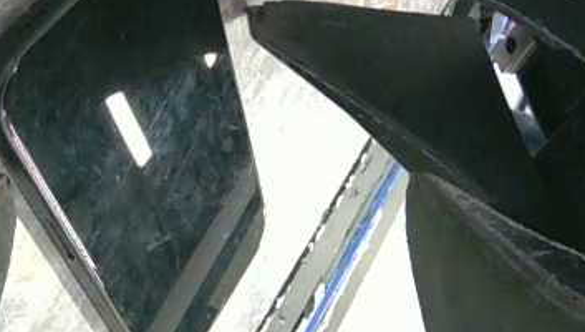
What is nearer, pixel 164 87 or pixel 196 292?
pixel 164 87

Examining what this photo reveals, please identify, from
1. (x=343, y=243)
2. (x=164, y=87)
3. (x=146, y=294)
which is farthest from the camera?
(x=343, y=243)

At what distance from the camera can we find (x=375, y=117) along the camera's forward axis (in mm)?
205

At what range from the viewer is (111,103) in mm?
160

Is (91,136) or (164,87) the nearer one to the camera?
(91,136)

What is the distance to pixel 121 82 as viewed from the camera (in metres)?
0.161

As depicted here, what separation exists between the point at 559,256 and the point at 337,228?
28.9cm

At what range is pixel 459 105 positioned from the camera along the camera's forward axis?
0.215 meters

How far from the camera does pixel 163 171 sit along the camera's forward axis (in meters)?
0.189

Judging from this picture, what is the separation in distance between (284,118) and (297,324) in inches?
5.76

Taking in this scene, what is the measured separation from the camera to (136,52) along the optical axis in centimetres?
16.2

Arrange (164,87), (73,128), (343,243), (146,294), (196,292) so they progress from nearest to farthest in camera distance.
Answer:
(73,128)
(164,87)
(146,294)
(196,292)
(343,243)

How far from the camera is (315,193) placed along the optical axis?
0.339m

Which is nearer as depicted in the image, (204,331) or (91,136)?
(91,136)

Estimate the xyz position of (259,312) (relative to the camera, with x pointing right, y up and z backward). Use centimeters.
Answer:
(-1.6, -6.5, -32.7)

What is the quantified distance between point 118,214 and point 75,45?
50 mm

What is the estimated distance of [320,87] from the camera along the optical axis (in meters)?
0.209

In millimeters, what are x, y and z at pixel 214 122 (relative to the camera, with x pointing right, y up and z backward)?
(-23, 13, -206)

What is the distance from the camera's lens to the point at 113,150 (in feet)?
0.545

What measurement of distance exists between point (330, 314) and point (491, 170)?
24.4 centimetres

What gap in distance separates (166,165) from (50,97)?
0.052 metres

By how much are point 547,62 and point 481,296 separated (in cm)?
12.2

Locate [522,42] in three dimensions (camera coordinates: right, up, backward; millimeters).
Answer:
(72, 39, -231)
